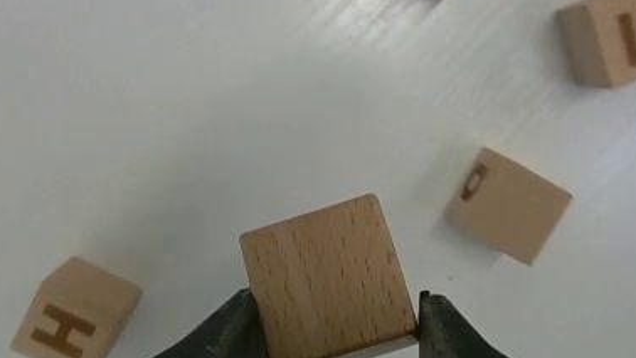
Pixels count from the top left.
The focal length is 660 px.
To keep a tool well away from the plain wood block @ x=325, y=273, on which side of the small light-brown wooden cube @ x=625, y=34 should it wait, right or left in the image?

Right.

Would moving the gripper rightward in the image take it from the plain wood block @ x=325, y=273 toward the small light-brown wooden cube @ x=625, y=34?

Yes.

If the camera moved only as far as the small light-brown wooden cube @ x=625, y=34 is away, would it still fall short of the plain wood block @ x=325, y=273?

No.

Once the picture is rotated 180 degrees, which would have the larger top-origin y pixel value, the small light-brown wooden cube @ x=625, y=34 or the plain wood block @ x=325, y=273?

The small light-brown wooden cube.

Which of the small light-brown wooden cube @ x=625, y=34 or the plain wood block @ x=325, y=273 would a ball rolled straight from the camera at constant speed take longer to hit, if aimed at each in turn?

The small light-brown wooden cube.

